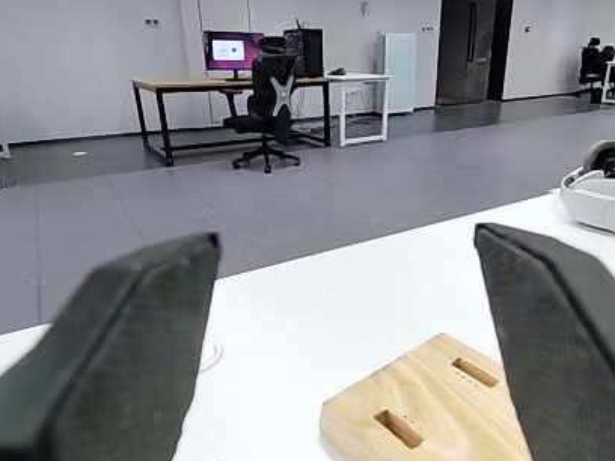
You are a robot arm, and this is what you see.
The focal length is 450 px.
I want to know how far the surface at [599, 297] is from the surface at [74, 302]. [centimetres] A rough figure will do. Just about 7 centimetres.
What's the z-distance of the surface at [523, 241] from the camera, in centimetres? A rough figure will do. Depth: 8 centimetres.
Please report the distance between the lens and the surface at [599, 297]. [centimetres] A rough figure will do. Somewhere near 6 centimetres.
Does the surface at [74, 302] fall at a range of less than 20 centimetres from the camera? Yes
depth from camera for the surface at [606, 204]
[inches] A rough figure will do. I'd estimate 26 inches.
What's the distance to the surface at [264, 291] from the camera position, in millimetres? The depth is 525 millimetres.
